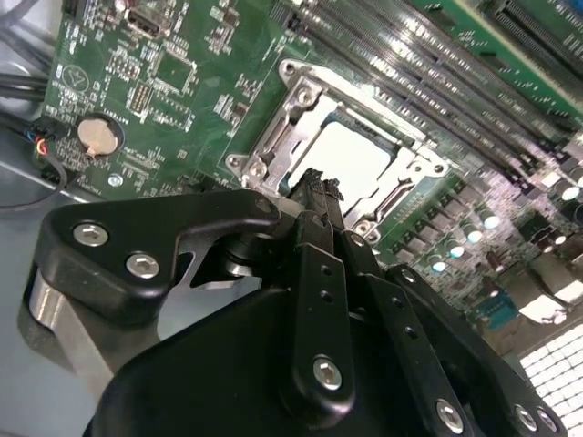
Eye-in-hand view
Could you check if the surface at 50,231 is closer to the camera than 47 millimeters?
No
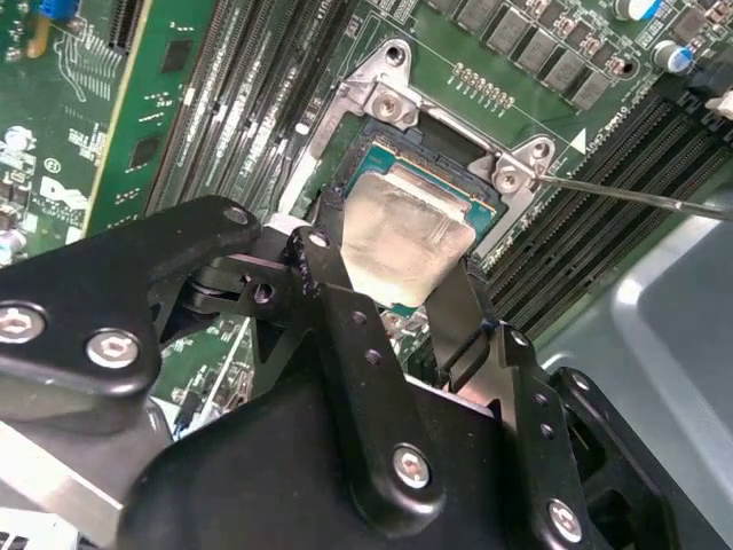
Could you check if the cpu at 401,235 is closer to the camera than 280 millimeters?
Yes
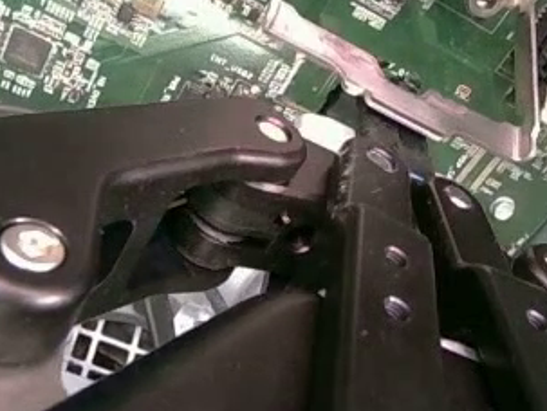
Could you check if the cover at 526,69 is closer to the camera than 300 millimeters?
Yes
